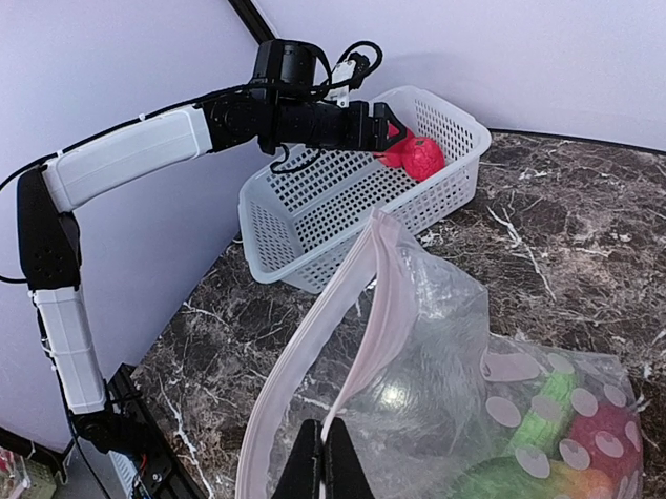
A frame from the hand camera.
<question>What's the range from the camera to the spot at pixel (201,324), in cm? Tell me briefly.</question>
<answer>Along the camera's viewing axis, the spot at pixel (201,324) is 59.6 centimeters out.</answer>
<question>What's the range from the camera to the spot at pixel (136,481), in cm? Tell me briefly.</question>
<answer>Along the camera's viewing axis, the spot at pixel (136,481) is 42.2 centimeters out.</answer>
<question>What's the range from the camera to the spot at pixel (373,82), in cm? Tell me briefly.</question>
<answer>Along the camera's viewing axis, the spot at pixel (373,82) is 66.6 centimeters out.</answer>
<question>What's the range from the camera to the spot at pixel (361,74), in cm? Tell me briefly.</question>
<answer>Along the camera's viewing axis, the spot at pixel (361,74) is 45.1 centimeters out.</answer>
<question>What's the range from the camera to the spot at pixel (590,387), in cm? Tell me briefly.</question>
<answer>Along the camera's viewing axis, the spot at pixel (590,387) is 24.5 centimeters out.</answer>
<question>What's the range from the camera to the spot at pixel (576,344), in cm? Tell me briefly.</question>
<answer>Along the camera's viewing axis, the spot at pixel (576,344) is 30.1 centimeters out.</answer>
